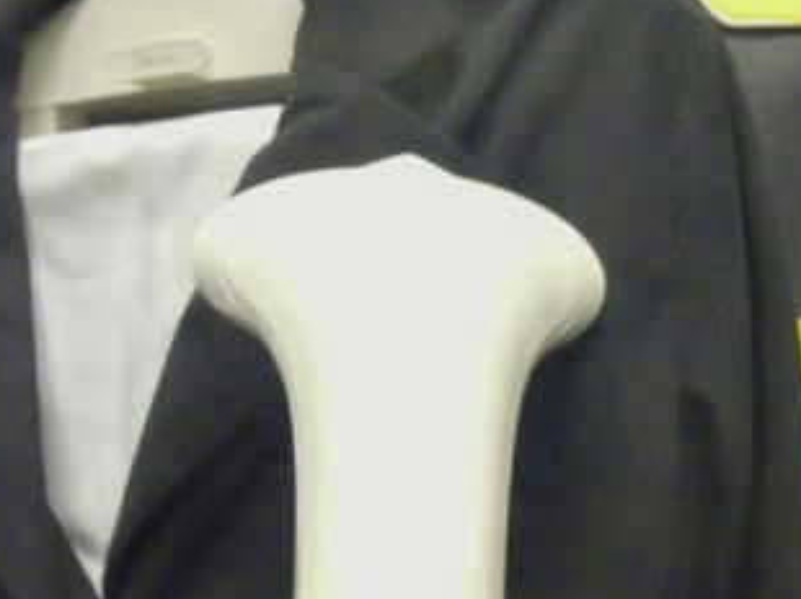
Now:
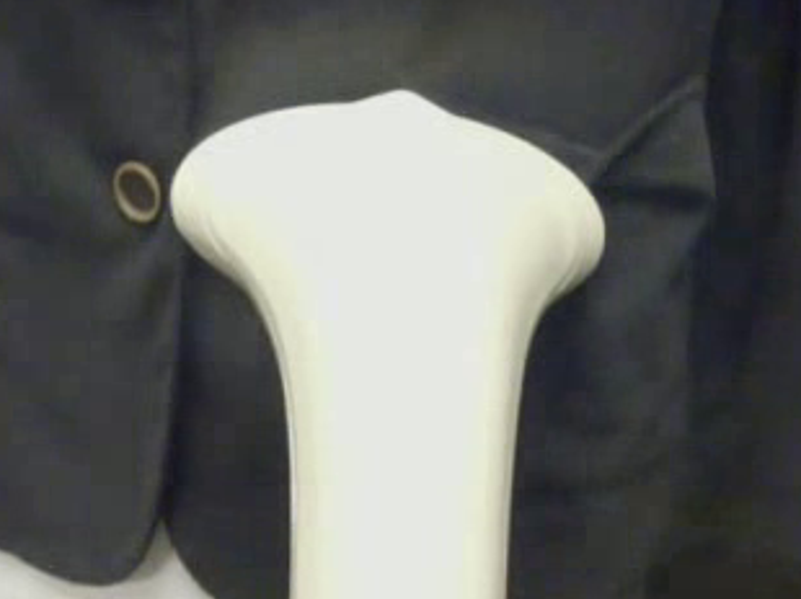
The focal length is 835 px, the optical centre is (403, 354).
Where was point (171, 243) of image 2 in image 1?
out of view
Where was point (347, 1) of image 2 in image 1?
out of view
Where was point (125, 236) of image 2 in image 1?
out of view
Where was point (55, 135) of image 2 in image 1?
out of view
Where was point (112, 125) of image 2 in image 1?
out of view
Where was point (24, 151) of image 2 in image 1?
out of view
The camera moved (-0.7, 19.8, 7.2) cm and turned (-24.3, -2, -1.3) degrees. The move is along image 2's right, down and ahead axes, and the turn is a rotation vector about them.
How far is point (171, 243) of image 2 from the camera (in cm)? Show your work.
In image 1: out of view, so can't triangulate
Depth by eye ≈ 28.1 cm
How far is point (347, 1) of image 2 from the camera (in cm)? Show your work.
In image 1: out of view, so can't triangulate
Depth by eye ≈ 24.2 cm
